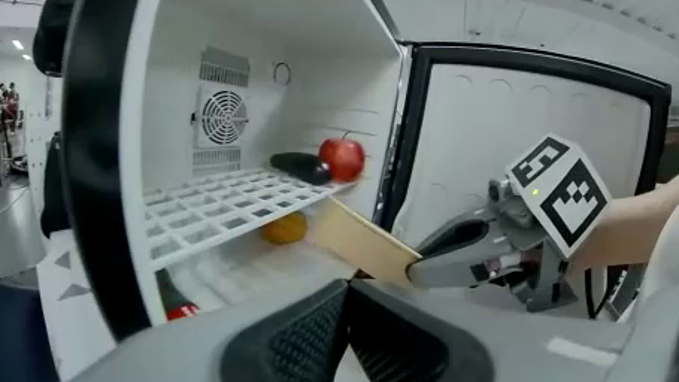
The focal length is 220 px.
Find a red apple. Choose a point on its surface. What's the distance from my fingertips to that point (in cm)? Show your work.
Where the fingertips would meet: pixel (362, 274), depth ≈ 11.0 cm
Red apple: pixel (342, 154), depth ≈ 35.1 cm
Ahead = object depth - fingertip depth = 35.1 - 11.0 = 24.1 cm
Right of the fingertips ≈ -1.5 cm
Down from the fingertips ≈ -7.9 cm
Straight-line distance = √(ahead² + right² + down²) = √(24.1² + (-1.5)² + (-7.9)²) = 25.4 cm
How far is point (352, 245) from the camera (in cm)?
22.2
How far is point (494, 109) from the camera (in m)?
0.296
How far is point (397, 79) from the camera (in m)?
0.371
